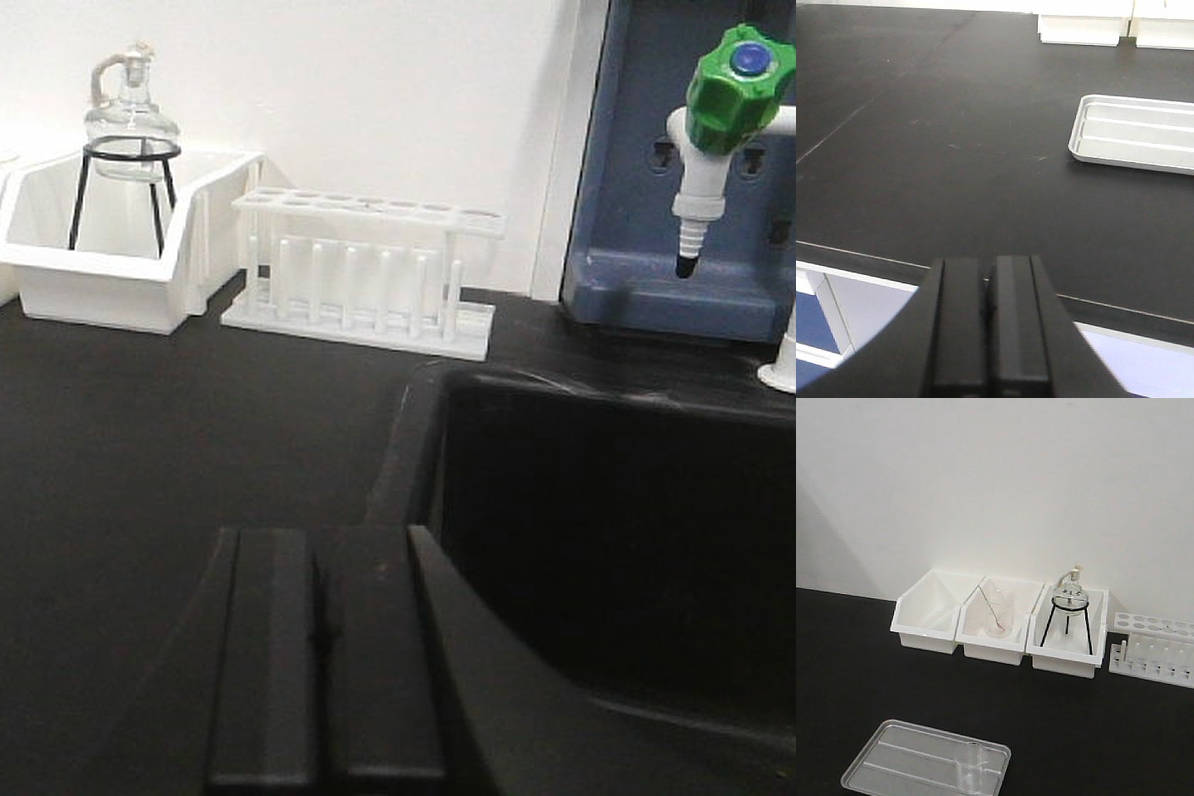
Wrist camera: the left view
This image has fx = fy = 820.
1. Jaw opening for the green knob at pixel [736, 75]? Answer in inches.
1.9 in
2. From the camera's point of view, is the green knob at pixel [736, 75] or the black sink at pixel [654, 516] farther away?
the black sink
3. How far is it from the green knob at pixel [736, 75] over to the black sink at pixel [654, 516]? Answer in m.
0.354 m
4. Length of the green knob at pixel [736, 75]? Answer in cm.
7.3 cm
